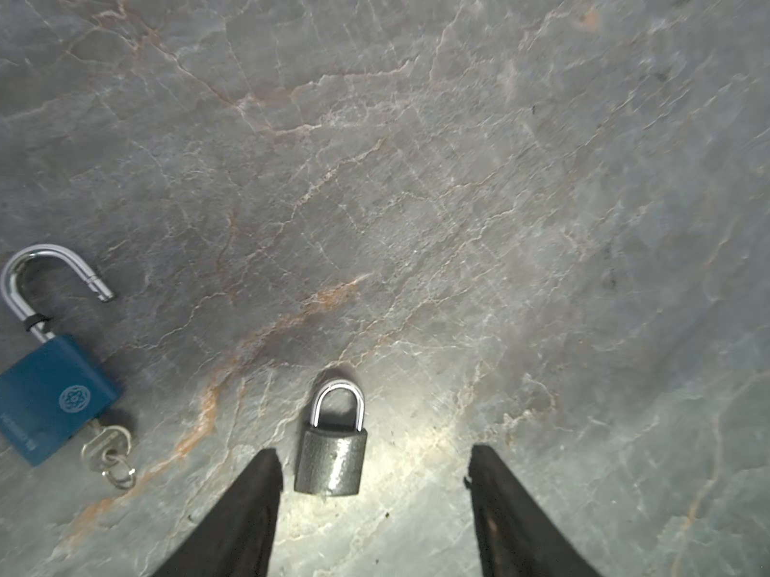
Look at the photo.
Current distance from fingertips to the dark padlock at (330, 467)? -> ~7.0 centimetres
Would the key at (105, 451) remain out ahead of the end effector after it moves 1.9 centimetres forward? True or false? -> true
